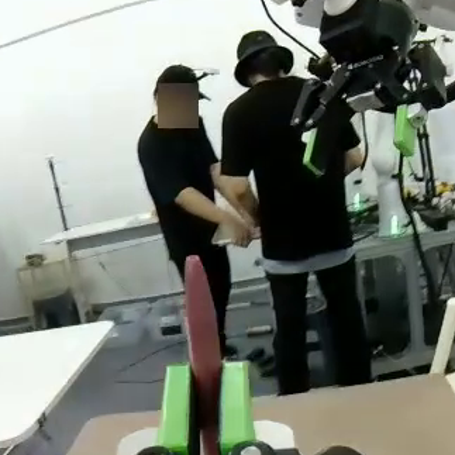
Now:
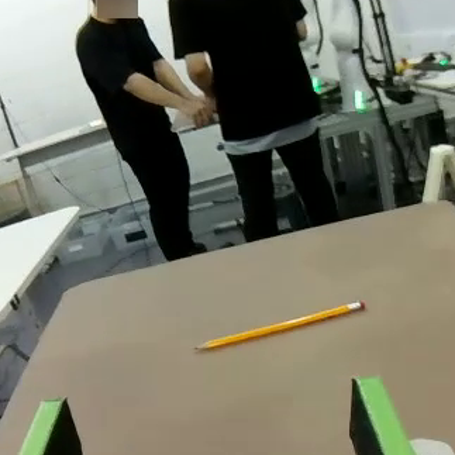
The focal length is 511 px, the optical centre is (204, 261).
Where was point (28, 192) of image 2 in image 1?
[73, 273]
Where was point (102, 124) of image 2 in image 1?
[152, 219]
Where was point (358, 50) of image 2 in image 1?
[397, 175]
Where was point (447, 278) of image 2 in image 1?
out of view
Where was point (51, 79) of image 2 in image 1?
[105, 166]
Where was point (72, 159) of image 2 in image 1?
[118, 247]
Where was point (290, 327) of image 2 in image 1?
out of view
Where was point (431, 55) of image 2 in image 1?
out of view
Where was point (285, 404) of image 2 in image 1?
out of view
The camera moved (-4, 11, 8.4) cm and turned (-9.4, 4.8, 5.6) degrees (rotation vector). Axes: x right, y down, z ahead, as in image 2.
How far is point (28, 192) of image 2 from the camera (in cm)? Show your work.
Match in image 1: (73, 273)
Lens distortion: too large to triangulate
Estimated depth ~ 376.3 cm
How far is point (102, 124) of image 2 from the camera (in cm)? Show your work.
Match in image 1: (152, 219)
Lens distortion: too large to triangulate
Estimated depth ~ 321.0 cm
